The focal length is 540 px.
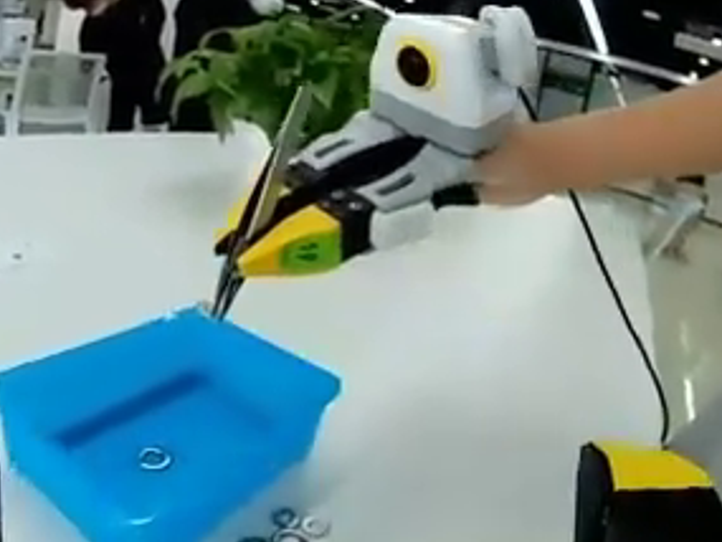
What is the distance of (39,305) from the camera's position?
38.7 cm

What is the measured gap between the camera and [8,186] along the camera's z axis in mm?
633

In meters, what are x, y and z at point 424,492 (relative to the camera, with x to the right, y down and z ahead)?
(0.042, 0.137, 0.311)

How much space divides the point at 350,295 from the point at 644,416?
33.5cm

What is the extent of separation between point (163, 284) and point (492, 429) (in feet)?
1.069

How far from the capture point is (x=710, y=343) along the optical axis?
307.6 cm

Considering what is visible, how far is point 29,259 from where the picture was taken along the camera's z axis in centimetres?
45.3

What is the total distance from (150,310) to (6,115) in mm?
2550

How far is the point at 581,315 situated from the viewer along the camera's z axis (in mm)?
682

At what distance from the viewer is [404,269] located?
27.61 inches

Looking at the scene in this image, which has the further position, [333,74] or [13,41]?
[13,41]

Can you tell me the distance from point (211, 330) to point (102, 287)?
0.169 metres

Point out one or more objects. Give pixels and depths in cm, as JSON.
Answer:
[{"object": "potted plant", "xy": [274, 67], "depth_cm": 71.9}]

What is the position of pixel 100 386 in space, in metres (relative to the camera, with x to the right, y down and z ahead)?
(-0.153, 0.073, 0.288)

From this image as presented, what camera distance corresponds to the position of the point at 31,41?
283.4 centimetres

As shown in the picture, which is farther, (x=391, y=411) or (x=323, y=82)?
(x=323, y=82)

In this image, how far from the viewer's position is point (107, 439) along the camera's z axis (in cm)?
27.6

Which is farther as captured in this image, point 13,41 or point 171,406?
point 13,41
